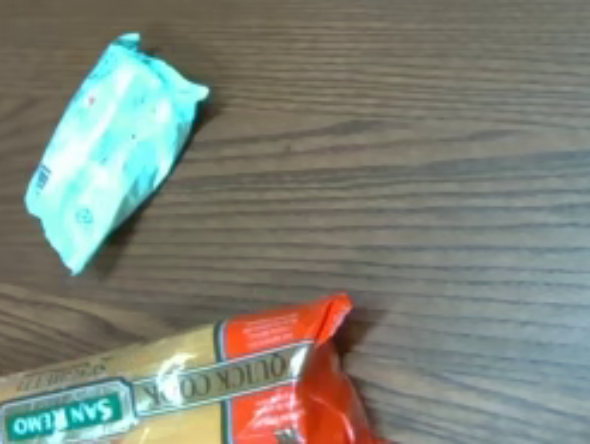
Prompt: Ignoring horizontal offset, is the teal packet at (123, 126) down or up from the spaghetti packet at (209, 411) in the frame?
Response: up

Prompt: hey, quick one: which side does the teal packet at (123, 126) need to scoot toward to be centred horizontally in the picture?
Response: right

